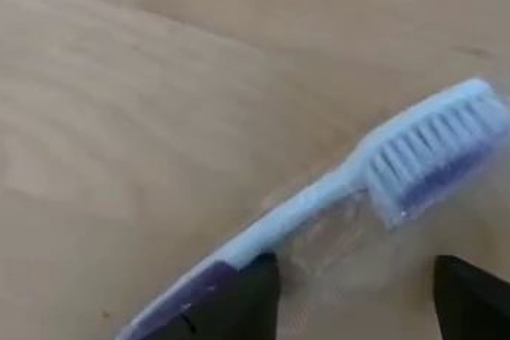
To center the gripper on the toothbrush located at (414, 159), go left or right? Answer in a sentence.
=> To line up with the toothbrush located at (414, 159), the gripper must shift right.
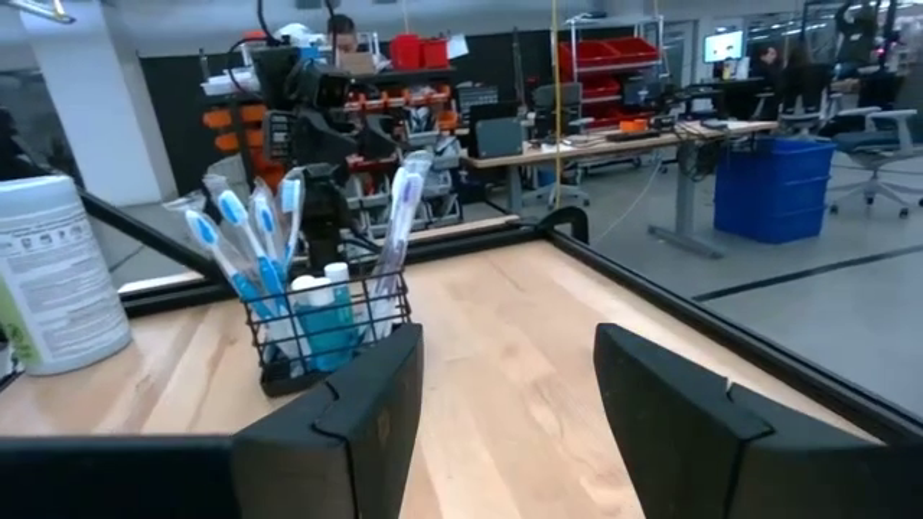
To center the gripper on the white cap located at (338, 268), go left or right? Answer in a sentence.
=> To line up with the white cap located at (338, 268), the gripper must shift left.
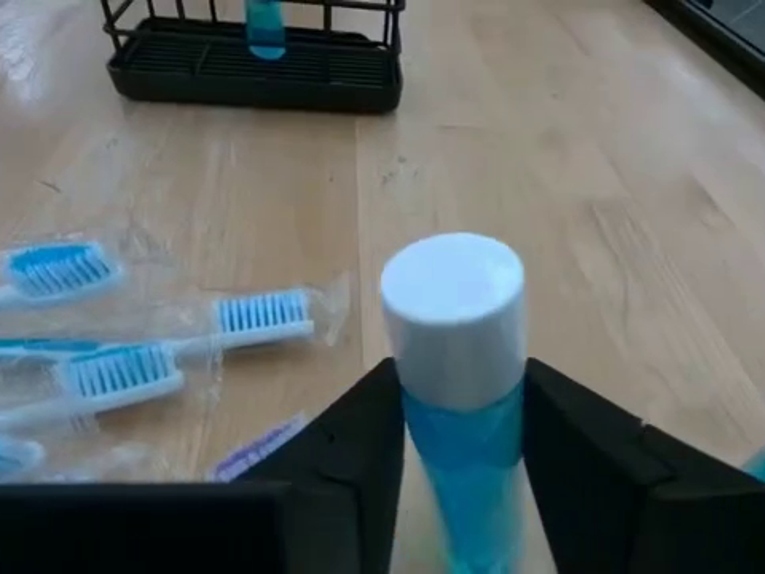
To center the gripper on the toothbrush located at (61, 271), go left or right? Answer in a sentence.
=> To line up with the toothbrush located at (61, 271), the gripper must shift left.
